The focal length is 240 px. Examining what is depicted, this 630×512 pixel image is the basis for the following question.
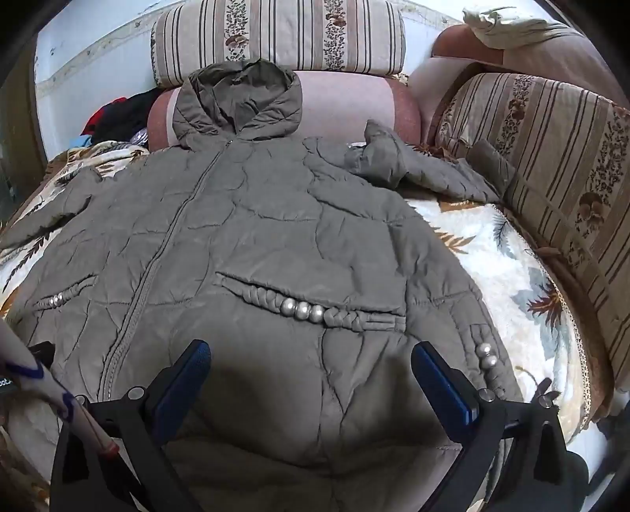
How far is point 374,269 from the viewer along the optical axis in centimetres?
18.1

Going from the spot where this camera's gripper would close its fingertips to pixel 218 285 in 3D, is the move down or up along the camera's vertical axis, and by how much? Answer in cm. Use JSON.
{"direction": "up", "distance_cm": 2.7}

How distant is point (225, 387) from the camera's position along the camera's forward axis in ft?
0.358

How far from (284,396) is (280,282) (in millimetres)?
75

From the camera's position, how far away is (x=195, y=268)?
17.4cm

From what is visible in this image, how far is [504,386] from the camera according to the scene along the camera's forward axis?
0.099 m

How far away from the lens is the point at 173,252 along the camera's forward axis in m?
0.190

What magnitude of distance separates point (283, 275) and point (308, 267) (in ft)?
0.067

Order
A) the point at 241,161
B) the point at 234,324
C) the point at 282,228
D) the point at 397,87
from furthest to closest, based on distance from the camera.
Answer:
1. the point at 397,87
2. the point at 241,161
3. the point at 282,228
4. the point at 234,324

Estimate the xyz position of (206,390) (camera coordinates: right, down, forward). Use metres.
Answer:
(-0.054, 0.061, 0.105)

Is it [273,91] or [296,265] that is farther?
[273,91]

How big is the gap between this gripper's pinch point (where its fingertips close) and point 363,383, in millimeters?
38

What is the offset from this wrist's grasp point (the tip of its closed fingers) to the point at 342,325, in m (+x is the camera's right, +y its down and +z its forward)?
(0.019, -0.002, 0.020)

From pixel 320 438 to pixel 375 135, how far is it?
0.386m

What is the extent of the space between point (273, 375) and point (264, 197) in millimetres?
202

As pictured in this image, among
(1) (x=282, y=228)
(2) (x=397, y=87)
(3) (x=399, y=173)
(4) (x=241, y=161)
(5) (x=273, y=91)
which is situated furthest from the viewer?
(2) (x=397, y=87)

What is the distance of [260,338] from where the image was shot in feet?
0.450

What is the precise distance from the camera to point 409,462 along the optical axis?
0.283 ft

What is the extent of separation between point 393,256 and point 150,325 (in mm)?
193

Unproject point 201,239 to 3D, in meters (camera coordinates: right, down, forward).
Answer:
(-0.100, -0.029, 0.204)

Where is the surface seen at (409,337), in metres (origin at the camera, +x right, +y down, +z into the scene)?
(0.061, 0.041, 0.138)

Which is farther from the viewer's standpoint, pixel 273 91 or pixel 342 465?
pixel 273 91

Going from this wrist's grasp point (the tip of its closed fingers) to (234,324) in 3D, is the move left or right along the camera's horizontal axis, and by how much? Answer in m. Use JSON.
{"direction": "left", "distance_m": 0.048}

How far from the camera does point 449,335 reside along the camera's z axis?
130mm

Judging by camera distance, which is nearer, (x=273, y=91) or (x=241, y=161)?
(x=241, y=161)

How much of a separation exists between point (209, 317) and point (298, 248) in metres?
0.091

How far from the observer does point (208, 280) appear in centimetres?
16.5
